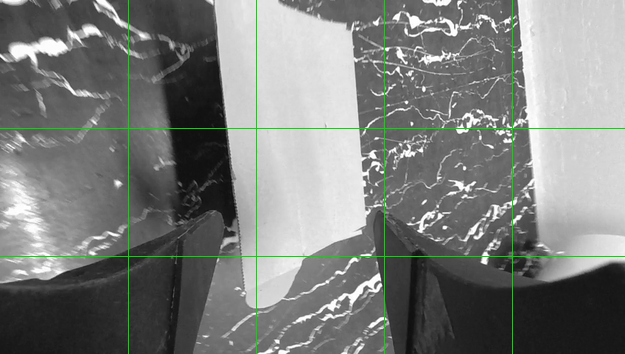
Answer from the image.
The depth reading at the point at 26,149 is 20.4 centimetres.
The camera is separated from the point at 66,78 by 21.3 centimetres.
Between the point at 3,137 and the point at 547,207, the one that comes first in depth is the point at 3,137.
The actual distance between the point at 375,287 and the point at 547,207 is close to 41.6 centimetres.
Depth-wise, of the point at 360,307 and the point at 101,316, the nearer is the point at 101,316.
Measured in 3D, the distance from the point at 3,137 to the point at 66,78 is 5.2 centimetres.
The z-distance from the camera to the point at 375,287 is 37.8 centimetres.
